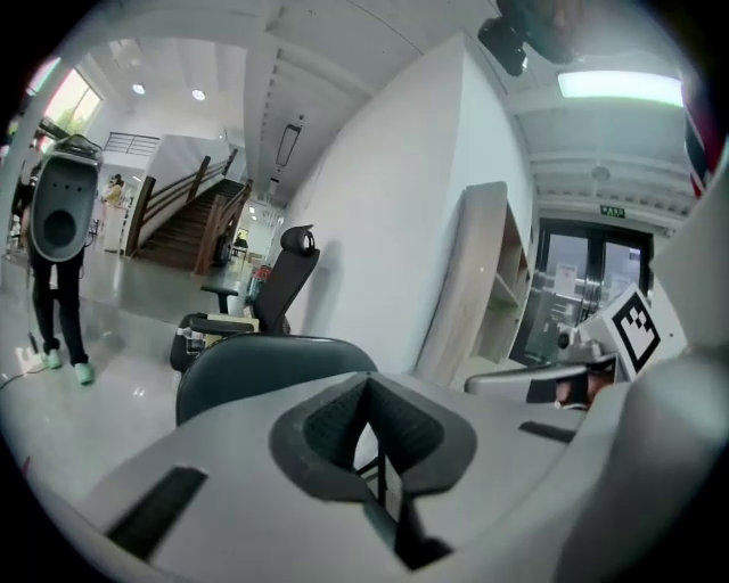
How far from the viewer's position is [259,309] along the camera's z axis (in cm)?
90.8

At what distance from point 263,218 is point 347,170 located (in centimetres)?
412.4

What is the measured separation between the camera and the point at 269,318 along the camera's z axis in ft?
2.560

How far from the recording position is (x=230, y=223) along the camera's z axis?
126.28 inches

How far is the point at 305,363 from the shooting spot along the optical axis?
0.983 ft

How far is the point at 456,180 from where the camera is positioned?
41.6cm

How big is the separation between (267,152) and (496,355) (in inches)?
160.93

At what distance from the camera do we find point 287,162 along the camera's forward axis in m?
2.374

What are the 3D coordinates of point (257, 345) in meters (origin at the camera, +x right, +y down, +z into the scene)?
(-0.186, 0.094, 0.258)

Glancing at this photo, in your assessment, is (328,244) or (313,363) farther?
(328,244)

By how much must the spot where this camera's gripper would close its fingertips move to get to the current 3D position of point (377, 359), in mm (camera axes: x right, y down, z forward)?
(26, 159, 401)

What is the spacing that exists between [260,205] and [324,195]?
3.801 m

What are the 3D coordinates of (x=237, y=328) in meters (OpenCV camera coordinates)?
(-0.451, 0.132, 0.512)

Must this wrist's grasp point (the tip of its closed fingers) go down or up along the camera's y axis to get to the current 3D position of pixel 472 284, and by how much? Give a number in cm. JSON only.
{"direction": "up", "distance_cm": 7.1}

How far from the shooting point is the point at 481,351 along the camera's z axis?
825mm

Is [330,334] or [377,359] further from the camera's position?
[330,334]

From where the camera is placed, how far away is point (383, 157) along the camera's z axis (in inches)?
28.46

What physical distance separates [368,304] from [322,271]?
510 millimetres

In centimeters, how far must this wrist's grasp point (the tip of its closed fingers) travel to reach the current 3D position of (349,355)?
27.0

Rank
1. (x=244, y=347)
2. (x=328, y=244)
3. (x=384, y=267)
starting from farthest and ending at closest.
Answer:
(x=328, y=244) → (x=384, y=267) → (x=244, y=347)

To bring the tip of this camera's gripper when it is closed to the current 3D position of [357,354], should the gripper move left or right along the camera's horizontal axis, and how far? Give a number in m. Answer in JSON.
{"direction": "left", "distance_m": 0.030}

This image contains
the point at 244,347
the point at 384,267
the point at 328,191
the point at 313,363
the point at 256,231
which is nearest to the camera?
the point at 244,347

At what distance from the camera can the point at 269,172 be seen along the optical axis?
9.697ft

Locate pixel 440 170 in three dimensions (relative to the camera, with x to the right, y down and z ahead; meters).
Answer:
(0.222, -0.365, 0.432)

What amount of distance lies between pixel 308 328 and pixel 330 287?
33.8 cm

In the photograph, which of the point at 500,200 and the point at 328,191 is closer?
the point at 500,200

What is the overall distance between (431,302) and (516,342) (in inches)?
101.23
